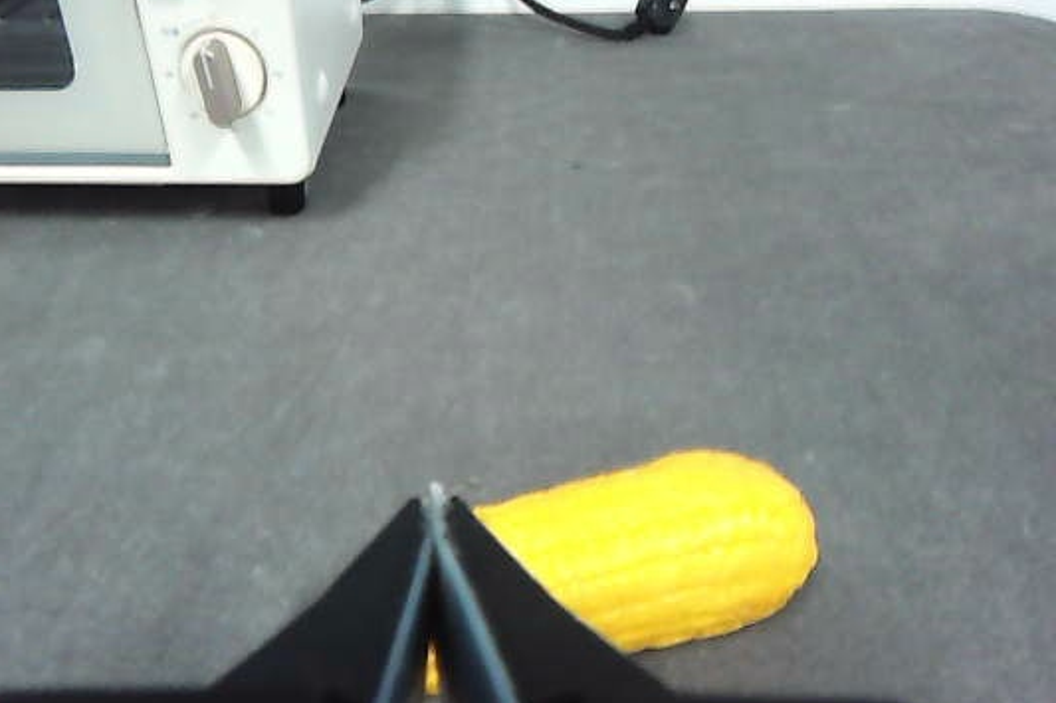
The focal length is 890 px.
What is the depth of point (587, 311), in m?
0.38
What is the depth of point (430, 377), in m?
0.34
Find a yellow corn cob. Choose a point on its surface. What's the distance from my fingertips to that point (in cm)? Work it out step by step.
Where the fingertips would meet: pixel (445, 560), depth ≈ 12.3 cm
Yellow corn cob: pixel (680, 547), depth ≈ 22.4 cm
Ahead = object depth − fingertip depth = 22.4 − 12.3 = 10.1 cm
Right of the fingertips ≈ 6.0 cm
Down from the fingertips ≈ 2.1 cm
Total distance = √(ahead² + right² + down²) = √(10.1² + 6.0² + 2.1²) = 11.9 cm
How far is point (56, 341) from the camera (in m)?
0.36
